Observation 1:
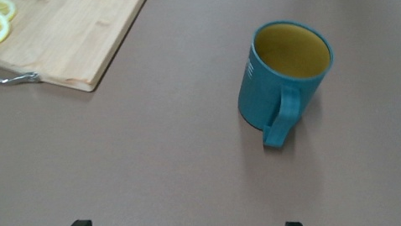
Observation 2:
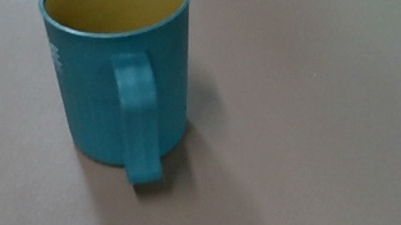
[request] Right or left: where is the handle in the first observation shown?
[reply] right
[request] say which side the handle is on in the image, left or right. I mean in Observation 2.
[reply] left
